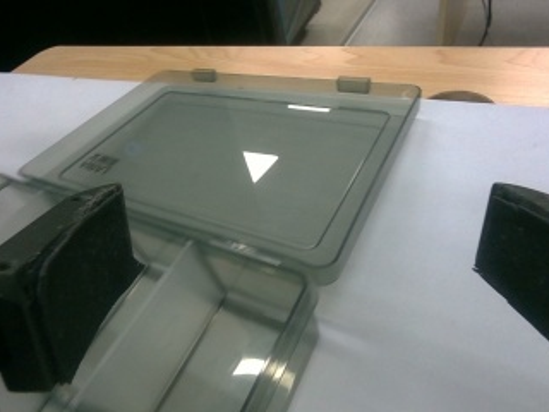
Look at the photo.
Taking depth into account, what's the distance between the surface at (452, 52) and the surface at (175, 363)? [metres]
roughly 0.295 metres
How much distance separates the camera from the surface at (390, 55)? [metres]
That's 0.311 metres.
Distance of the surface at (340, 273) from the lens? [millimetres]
Approximately 165 millimetres.
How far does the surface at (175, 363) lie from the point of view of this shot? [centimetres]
Depth: 14.8 centimetres.
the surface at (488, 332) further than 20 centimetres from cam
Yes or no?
No.
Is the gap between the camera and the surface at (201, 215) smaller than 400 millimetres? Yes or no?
Yes.
